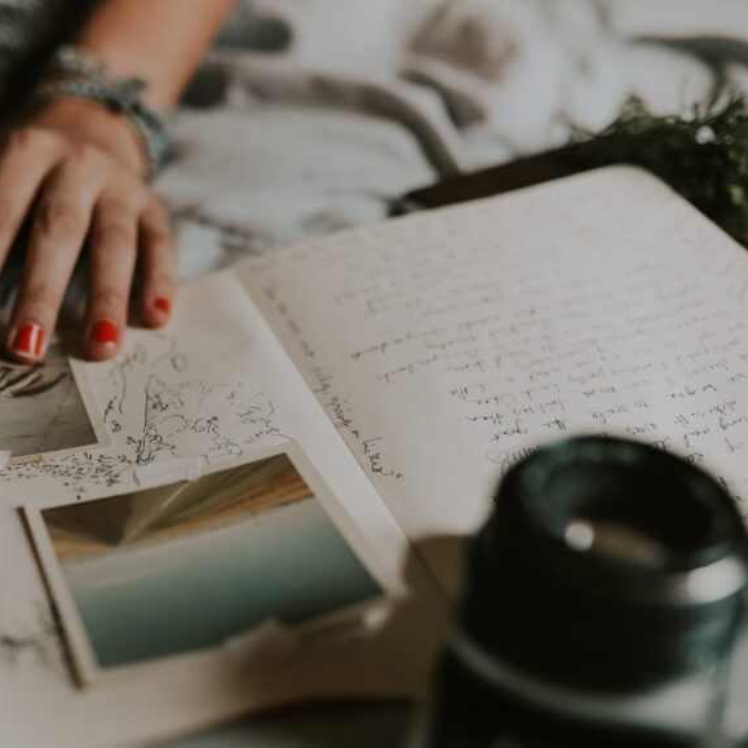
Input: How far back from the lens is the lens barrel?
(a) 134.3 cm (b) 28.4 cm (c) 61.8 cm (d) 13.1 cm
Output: (b)
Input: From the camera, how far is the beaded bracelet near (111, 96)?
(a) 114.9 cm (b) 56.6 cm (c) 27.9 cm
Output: (b)
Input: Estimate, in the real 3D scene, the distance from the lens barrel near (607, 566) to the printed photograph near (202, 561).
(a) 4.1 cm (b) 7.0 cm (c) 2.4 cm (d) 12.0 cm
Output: (d)
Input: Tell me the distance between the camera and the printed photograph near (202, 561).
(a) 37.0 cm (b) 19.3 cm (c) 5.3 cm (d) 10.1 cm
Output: (a)
